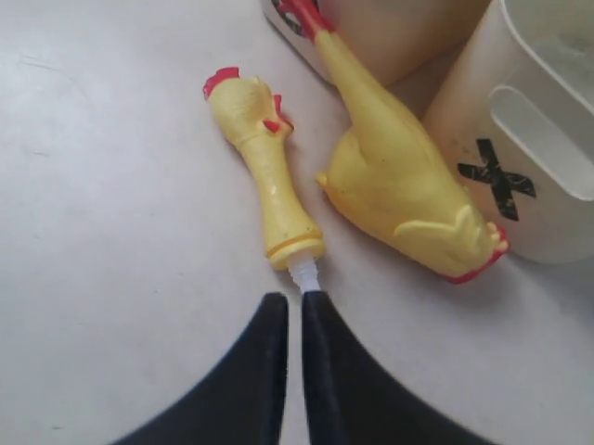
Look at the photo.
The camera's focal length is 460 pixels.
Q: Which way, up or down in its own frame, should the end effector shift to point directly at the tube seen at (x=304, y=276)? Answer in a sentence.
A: In the tool frame, pointing straight at the tube seen at (x=304, y=276) requires the gripper to move down.
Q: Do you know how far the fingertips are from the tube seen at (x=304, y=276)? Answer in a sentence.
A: From the fingertips, the distance to the tube seen at (x=304, y=276) comes to 16.6 centimeters.
